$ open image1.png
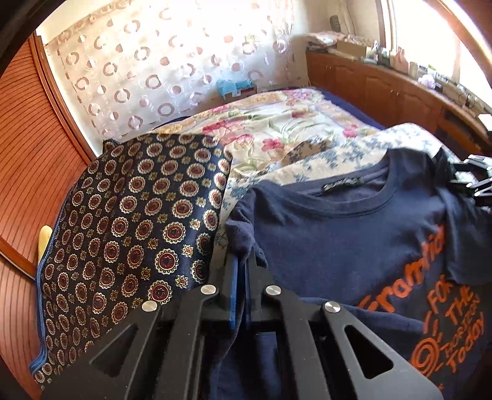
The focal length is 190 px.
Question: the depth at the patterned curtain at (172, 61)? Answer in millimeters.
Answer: 1251mm

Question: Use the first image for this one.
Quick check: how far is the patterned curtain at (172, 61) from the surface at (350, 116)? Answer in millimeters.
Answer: 1514mm

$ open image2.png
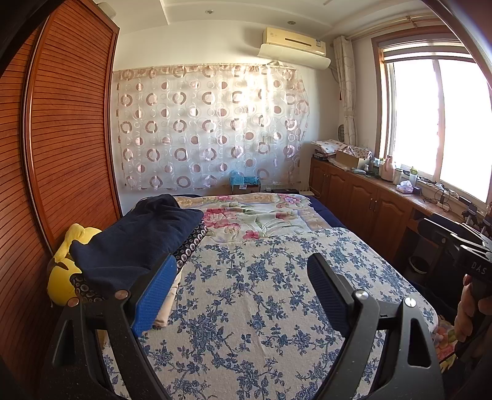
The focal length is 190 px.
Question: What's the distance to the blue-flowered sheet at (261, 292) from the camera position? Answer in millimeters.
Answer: 358mm

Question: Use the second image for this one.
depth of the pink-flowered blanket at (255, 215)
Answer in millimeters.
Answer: 1250mm

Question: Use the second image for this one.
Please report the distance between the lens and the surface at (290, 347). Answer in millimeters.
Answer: 239mm

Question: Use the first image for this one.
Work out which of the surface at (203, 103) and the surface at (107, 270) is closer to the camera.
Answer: the surface at (107, 270)

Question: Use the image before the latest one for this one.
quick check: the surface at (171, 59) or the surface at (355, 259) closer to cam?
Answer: the surface at (355, 259)

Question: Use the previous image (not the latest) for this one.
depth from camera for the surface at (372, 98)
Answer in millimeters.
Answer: 1033mm

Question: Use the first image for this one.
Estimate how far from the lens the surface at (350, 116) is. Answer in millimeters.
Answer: 793mm

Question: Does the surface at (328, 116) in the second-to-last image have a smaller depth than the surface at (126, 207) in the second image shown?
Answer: yes

